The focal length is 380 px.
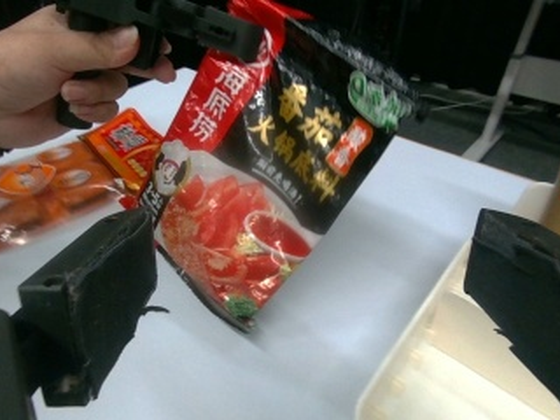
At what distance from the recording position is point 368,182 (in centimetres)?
44.1

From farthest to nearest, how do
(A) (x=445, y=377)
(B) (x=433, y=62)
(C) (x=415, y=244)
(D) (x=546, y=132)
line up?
1. (B) (x=433, y=62)
2. (D) (x=546, y=132)
3. (C) (x=415, y=244)
4. (A) (x=445, y=377)

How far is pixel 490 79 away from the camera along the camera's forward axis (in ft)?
6.495

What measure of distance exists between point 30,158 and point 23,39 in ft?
0.882

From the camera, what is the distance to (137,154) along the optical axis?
0.473 m

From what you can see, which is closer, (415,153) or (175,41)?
(415,153)

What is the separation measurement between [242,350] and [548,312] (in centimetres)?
24.2

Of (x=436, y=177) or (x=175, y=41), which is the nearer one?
(x=436, y=177)

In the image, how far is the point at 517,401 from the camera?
249mm

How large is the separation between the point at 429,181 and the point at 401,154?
0.059 meters

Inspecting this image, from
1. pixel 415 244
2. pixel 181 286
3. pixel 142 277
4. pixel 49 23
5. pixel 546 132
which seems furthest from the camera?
pixel 546 132

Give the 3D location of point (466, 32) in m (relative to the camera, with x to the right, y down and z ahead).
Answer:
(0.942, -0.899, 1.929)

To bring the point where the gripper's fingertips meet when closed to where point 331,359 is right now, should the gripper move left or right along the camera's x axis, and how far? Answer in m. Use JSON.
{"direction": "right", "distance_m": 0.031}

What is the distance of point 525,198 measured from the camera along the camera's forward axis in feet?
0.965

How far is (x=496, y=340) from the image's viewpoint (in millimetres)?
237

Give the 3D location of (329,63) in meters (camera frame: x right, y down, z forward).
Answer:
(0.030, -0.088, 0.229)

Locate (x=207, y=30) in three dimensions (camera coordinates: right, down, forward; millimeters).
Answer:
(-46, -114, 239)

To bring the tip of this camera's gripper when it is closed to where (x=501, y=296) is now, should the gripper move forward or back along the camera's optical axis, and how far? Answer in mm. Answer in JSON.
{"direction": "back", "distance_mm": 30}

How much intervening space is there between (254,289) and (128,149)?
1.030 feet

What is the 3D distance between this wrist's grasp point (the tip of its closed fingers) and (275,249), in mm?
146

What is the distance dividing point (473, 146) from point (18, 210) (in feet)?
5.532

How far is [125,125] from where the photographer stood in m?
0.531

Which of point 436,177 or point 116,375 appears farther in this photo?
point 436,177

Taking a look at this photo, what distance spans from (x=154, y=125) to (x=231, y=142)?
33.7cm

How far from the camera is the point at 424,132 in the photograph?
1.795 metres

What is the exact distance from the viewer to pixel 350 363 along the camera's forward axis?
0.902ft

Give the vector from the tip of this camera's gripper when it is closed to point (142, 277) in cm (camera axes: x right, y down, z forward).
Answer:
(-3.7, 0.9, -2.9)
